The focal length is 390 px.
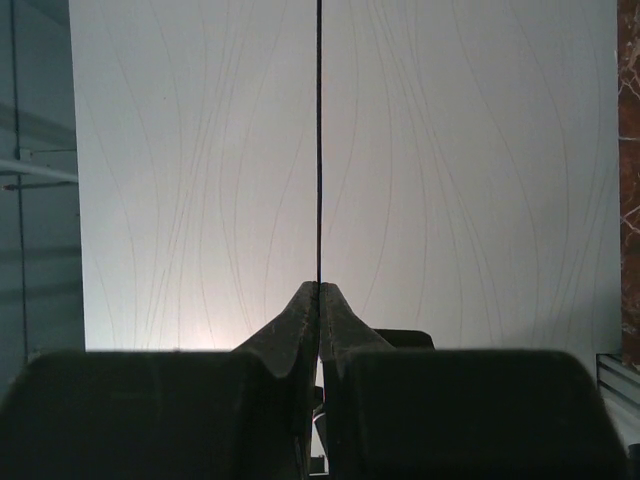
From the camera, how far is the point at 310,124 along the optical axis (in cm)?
68.7

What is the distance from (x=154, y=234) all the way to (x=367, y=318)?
1.396ft

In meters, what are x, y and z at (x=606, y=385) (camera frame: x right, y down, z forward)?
(0.444, 0.223, 0.607)

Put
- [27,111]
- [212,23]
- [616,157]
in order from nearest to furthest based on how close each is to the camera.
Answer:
[616,157]
[212,23]
[27,111]

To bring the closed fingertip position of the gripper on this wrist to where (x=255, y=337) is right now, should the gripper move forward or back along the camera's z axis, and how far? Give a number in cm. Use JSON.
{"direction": "back", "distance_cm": 5.9}

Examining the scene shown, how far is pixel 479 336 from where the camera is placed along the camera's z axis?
2.149ft

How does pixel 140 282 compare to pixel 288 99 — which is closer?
pixel 288 99

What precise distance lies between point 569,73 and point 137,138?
0.760 metres

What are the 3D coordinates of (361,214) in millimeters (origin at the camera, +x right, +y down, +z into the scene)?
(67, -49, 678)

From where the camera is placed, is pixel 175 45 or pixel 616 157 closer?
pixel 616 157

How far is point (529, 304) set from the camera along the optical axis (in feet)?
2.105

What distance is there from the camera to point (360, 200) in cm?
67.7

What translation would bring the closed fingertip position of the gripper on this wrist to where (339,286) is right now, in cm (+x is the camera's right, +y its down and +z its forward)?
(3.5, 5.8, 53.8)

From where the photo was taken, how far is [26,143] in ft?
9.010

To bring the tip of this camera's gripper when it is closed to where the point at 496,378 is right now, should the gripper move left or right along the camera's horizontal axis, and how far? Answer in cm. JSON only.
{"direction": "right", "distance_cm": 2.0}

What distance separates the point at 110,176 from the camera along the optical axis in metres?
0.749

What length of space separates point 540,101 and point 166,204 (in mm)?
673

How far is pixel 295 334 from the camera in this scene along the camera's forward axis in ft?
0.300

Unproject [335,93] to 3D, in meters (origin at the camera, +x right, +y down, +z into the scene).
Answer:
(0.022, -0.259, 0.678)

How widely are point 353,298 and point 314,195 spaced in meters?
0.192

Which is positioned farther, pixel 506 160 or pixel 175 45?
pixel 175 45

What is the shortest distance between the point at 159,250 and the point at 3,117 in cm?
277.0

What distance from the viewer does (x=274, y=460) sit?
0.169 ft

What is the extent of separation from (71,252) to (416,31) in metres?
3.150

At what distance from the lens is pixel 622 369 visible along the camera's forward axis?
0.568 metres

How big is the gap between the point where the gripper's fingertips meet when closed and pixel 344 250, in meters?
0.537

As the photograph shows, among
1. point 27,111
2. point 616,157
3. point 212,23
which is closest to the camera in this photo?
point 616,157
